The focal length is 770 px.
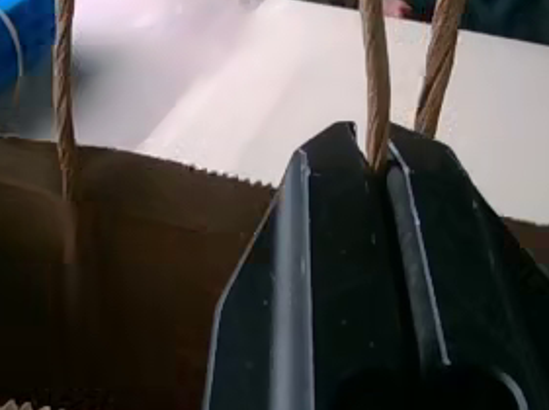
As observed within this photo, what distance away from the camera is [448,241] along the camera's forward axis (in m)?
0.07

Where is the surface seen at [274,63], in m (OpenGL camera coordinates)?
(0.000, 0.108, -0.580)

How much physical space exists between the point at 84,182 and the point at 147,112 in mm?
294

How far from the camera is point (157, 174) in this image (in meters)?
0.21

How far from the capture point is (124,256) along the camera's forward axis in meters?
0.22

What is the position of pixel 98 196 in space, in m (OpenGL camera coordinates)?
(-0.048, 0.003, -0.212)

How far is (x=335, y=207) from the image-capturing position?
74 millimetres

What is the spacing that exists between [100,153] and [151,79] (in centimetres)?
34.1

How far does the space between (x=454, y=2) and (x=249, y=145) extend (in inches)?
15.08

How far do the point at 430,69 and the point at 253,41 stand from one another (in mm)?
532

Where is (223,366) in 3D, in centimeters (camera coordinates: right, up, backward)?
(-0.4, -1.3, -6.5)

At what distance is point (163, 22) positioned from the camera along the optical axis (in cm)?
63.2

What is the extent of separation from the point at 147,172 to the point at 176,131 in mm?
276

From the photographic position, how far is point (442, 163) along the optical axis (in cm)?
8.0

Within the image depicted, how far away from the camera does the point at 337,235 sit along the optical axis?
2.79 inches

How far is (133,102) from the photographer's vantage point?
1.658 ft

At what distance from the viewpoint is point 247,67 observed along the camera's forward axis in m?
0.57
